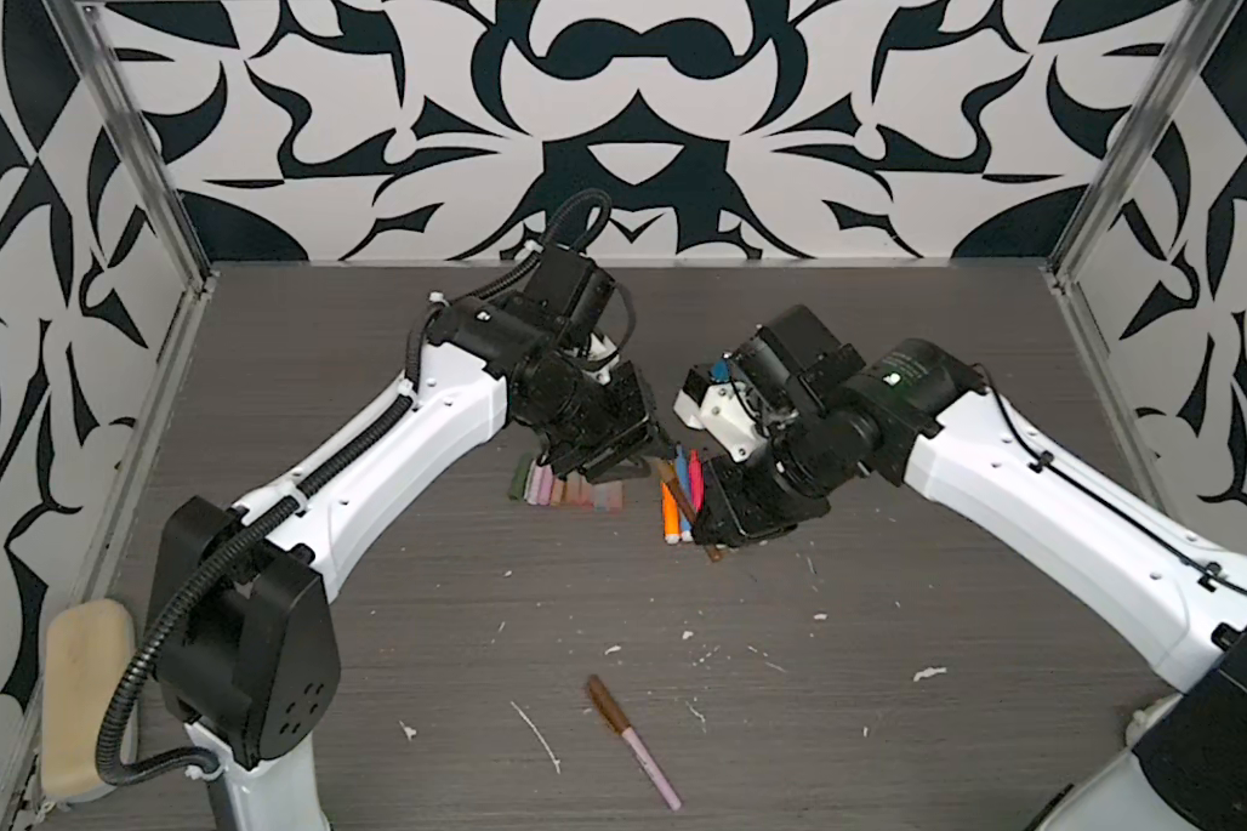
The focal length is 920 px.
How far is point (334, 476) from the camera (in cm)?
51.0
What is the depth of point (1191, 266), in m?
1.032
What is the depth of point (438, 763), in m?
0.846
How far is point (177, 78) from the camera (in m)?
1.060
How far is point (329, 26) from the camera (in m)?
1.014
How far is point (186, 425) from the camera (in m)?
1.080
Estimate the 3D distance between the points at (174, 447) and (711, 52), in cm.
76.8
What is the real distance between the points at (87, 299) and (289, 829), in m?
0.677
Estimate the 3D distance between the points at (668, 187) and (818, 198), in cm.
19.9
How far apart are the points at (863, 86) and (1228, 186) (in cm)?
39.5
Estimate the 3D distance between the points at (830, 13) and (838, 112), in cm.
13.1
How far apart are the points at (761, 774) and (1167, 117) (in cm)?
86.8
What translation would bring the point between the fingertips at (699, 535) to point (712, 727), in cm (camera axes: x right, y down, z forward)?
2.1, 19.2, 7.5
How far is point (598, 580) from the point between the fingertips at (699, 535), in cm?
21.3
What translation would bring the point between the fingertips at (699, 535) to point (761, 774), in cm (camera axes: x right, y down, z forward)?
6.1, 22.3, 4.7
